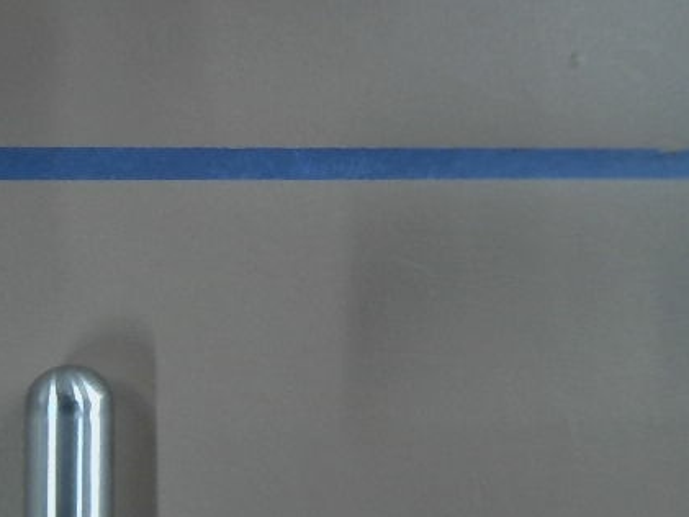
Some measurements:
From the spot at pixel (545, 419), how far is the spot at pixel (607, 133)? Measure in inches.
4 in or so.
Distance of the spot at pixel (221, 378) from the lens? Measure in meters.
Around 0.23 m.
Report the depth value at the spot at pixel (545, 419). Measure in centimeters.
Around 24 cm.
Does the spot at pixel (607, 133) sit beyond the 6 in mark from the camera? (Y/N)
Y
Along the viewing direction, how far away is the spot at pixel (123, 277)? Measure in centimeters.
Close to 22 cm.
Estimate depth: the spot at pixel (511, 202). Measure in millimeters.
Close to 244 mm.
